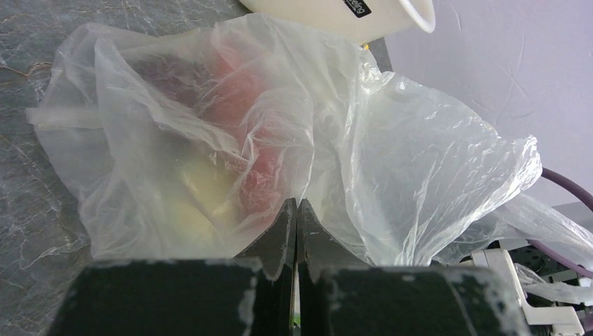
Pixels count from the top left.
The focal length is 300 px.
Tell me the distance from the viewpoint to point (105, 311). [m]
0.030

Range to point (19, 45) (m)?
0.153

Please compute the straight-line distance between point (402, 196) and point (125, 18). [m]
0.214

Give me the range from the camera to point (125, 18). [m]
0.202

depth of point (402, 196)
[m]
0.177

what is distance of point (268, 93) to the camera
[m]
0.189

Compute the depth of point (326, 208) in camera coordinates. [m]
0.178

